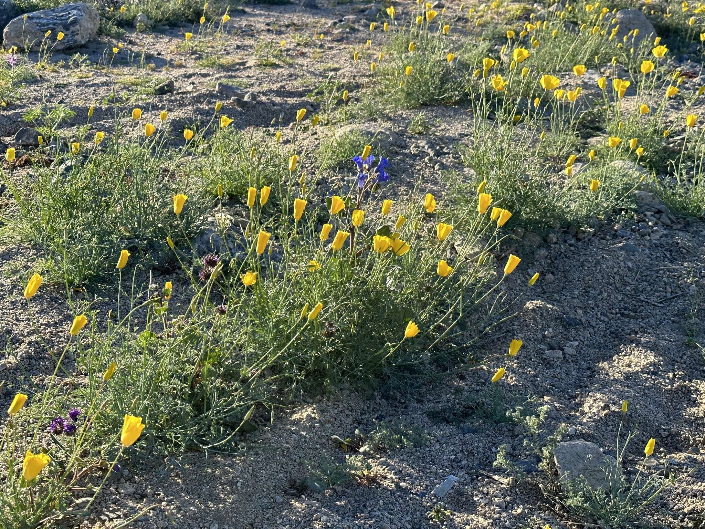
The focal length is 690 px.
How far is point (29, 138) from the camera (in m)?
4.574
